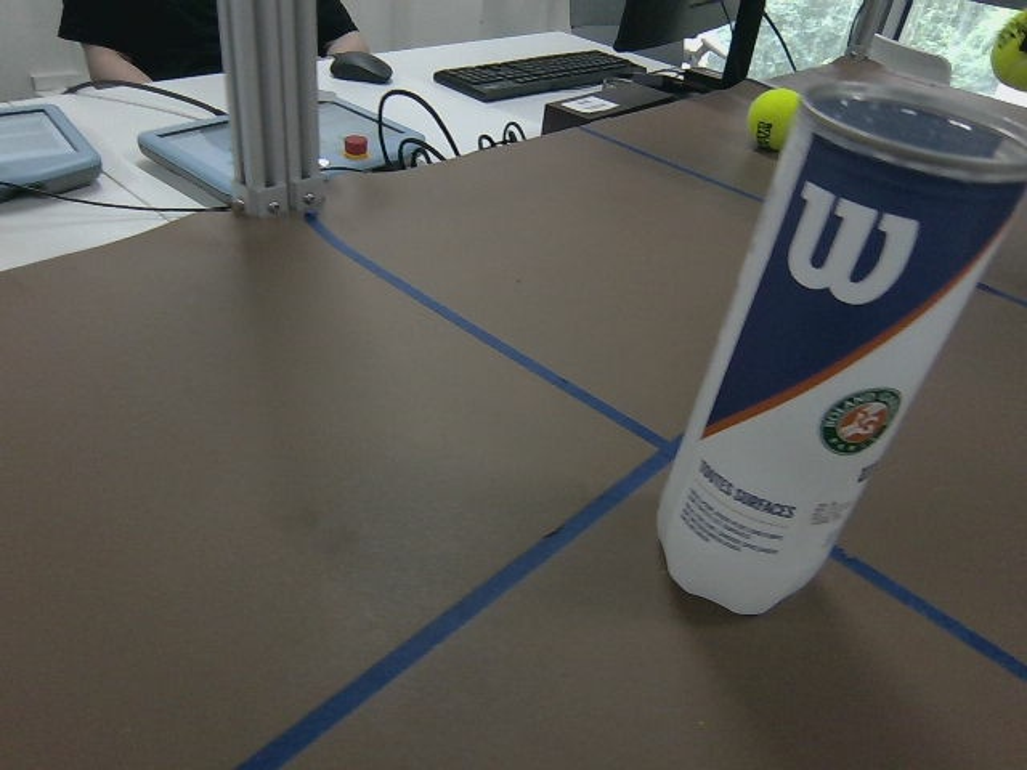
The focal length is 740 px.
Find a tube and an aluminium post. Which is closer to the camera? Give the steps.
Tube: pixel (819, 355), depth ≈ 24.5 cm
Aluminium post: pixel (270, 106), depth ≈ 54.7 cm
Depths: 24.5 < 54.7
Answer: tube
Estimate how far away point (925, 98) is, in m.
0.24
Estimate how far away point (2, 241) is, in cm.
71.5
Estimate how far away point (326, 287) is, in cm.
51.3
